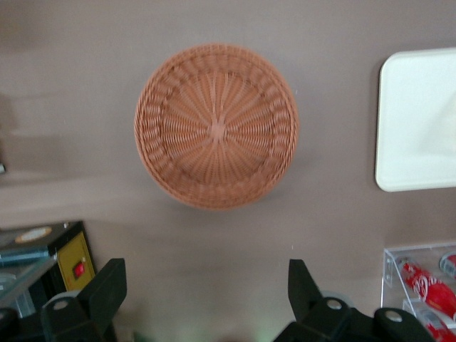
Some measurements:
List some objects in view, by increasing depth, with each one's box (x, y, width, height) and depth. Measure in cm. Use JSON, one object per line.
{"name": "clear plastic container", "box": [0, 256, 56, 62], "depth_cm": 43.2}
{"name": "black and yellow box", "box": [0, 221, 96, 95], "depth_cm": 46.8}
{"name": "red soda bottle", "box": [398, 258, 58, 63], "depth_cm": 51.3}
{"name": "round wicker basket", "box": [135, 43, 164, 166], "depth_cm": 53.3}
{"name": "white plastic tray", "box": [375, 48, 81, 144], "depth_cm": 55.3}
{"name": "clear plastic container", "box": [381, 243, 75, 90], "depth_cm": 62.8}

